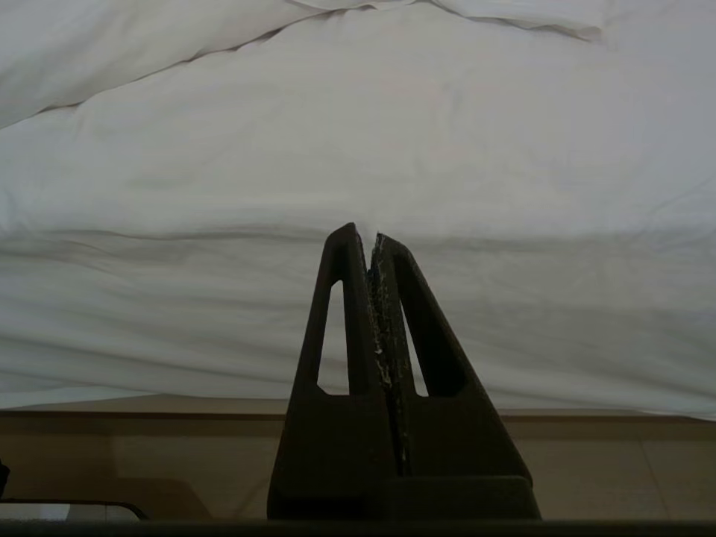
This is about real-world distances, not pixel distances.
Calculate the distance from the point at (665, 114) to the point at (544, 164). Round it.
~4 in.
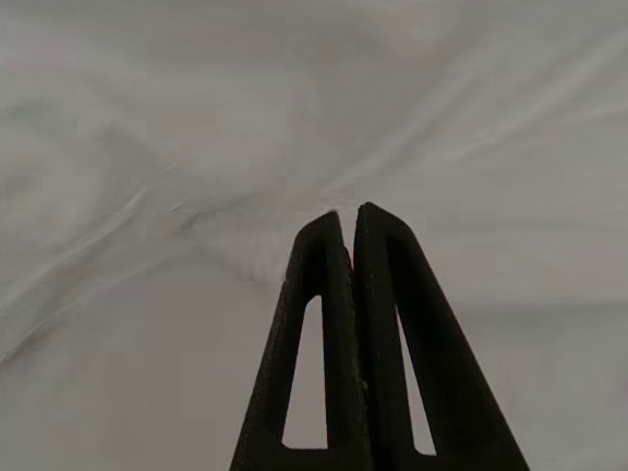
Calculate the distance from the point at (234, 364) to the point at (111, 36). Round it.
~4 in.
